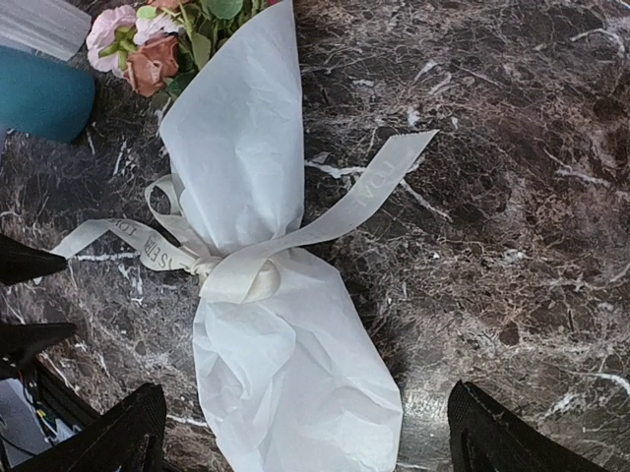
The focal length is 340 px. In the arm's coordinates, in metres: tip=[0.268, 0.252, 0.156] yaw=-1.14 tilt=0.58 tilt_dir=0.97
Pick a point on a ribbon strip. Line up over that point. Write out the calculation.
Ribbon strip: pixel (243, 277)
Going straight down, the gripper lands at: (366, 328)
Gap right in the picture ≈ -0.059 m
Gap up in the picture ≈ 0.035 m
Picture right, in the arm's axes = (cos(yaw), sin(yaw)) = (cos(-1.14), sin(-1.14)) = (0.418, -0.909)
Picture up, in the arm's axes = (-sin(yaw), cos(yaw)) = (0.909, 0.418)
Move = gap right · picture right + gap up · picture up = -0.059 · (0.418, -0.909) + 0.035 · (0.909, 0.418) = (0.007, 0.068) m
Target = tip + move = (0.268, 0.252) + (0.007, 0.068) = (0.275, 0.320) m
Length of the move = √(0.007² + 0.068²) = 0.068 m
Lined up before the move (within 0.02 m)? 0.068 ≥ 0.02, so no
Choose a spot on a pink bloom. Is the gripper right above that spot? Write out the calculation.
Pink bloom: pixel (101, 36)
Going straight down, the gripper lands at: (366, 328)
Gap right in the picture ≈ -0.232 m
Gap up in the picture ≈ 0.253 m
Picture right, in the arm's axes = (cos(yaw), sin(yaw)) = (cos(-1.14), sin(-1.14)) = (0.418, -0.909)
Picture up, in the arm's axes = (-sin(yaw), cos(yaw)) = (0.909, 0.418)
Move = gap right · picture right + gap up · picture up = -0.232 · (0.418, -0.909) + 0.253 · (0.909, 0.418) = (0.133, 0.317) m
Target = tip + move = (0.268, 0.252) + (0.133, 0.317) = (0.401, 0.569) m
Length of the move = √(0.133² + 0.317²) = 0.344 m
Lined up (within 0.02 m)? 0.344 ≥ 0.02, so no
